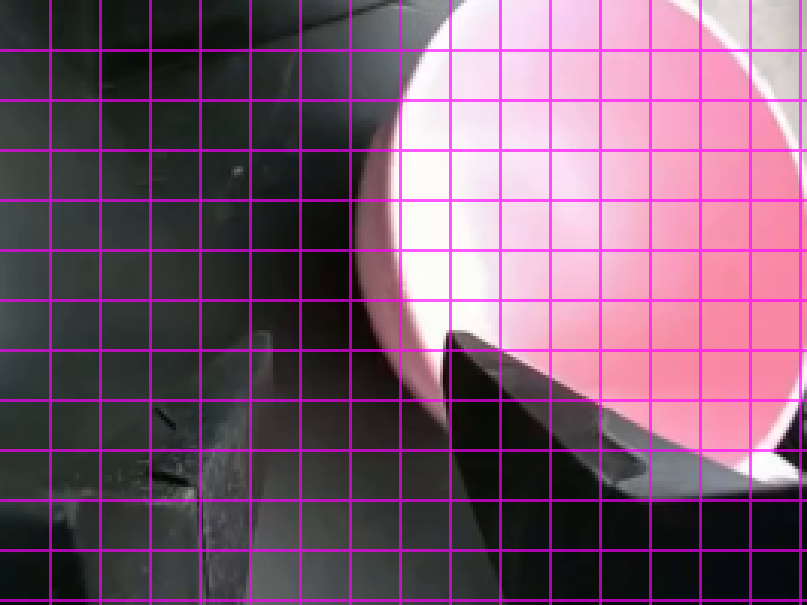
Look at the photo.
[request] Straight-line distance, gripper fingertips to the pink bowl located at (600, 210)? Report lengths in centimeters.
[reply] 14.2
